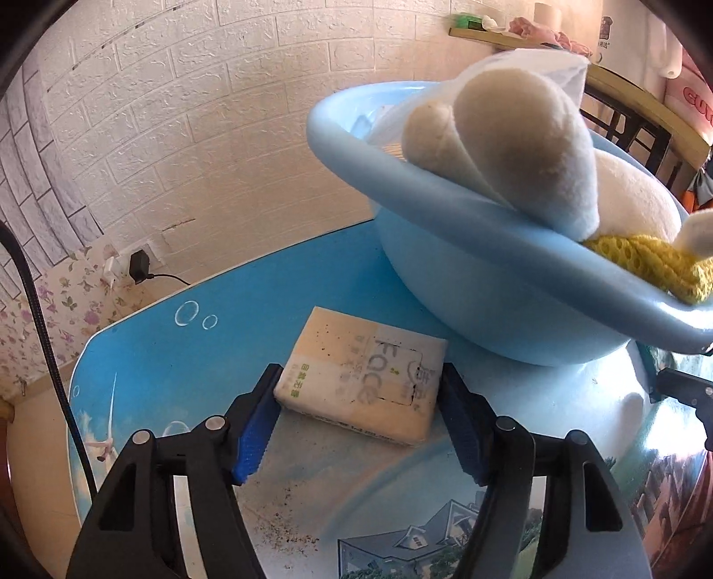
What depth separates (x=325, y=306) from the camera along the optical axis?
151 millimetres

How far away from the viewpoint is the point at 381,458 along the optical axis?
0.333 ft

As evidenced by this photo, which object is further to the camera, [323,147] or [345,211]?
[345,211]

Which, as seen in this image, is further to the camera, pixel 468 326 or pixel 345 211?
pixel 345 211

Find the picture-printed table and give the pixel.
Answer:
[187, 356]

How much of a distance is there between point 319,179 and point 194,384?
573 millimetres

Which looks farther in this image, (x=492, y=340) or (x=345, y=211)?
(x=345, y=211)

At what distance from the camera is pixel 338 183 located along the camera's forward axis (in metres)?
0.624

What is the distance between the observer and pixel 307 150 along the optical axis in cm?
52.6

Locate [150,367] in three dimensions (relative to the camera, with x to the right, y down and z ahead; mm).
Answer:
(-128, 43, 129)

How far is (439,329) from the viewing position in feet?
0.455

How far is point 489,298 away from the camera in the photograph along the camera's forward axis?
0.262ft

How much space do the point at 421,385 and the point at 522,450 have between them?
0.159 ft

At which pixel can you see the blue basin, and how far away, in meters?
(446,214), 0.048 meters

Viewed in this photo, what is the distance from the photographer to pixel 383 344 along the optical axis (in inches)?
4.36

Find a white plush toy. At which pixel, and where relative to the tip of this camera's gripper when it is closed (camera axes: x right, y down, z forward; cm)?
(526, 147), offset (2.6, -5.7, -10.0)

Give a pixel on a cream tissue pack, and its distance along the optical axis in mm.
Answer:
(361,379), 102 mm

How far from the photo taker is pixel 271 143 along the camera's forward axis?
0.480 m

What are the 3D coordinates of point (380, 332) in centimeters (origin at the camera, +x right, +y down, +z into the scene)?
(0.9, 1.5, 11.4)

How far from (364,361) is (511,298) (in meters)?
0.060

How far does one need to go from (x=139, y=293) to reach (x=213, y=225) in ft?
1.021
